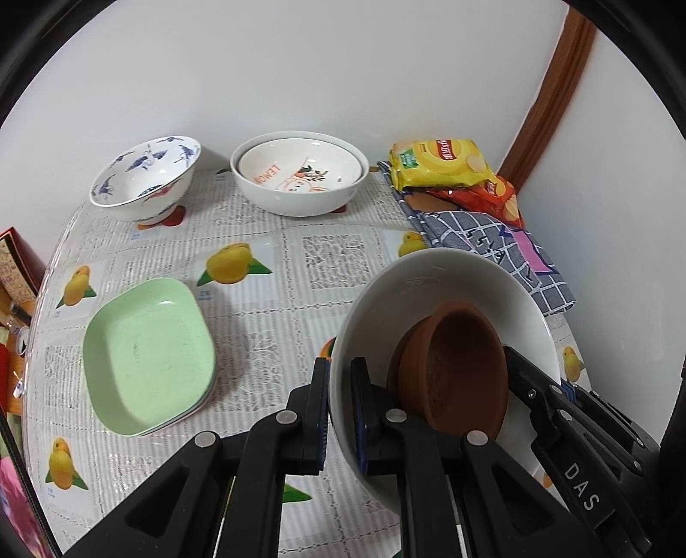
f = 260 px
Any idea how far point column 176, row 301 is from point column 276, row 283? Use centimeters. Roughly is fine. 11cm
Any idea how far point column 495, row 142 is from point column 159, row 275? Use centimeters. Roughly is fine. 72cm
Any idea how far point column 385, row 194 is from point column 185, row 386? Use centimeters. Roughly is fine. 41cm
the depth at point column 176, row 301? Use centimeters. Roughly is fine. 23cm
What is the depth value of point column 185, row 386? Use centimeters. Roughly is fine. 20cm
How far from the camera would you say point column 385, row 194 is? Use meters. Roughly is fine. 0.43m
